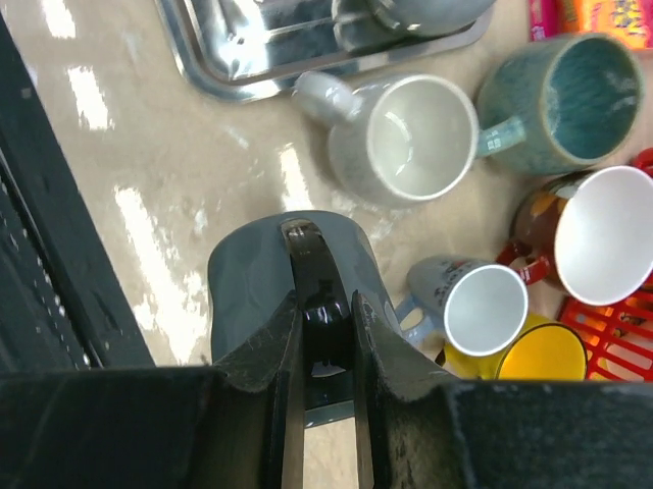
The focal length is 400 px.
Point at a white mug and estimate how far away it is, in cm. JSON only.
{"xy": [406, 138], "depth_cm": 33.4}
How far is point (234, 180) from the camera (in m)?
0.31
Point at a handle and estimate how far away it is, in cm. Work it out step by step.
Pixel: (322, 96)
Edges: (296, 82), (356, 115)
Size in the image = √((356 − 296)² + (115 − 82)²) = 68 px
True size ≈ 4.3 cm
Depth = focal length × true size ÷ size in the image = 400 × 4.3 ÷ 68 = 25.3 cm
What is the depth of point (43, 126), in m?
0.27
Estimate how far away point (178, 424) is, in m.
0.03
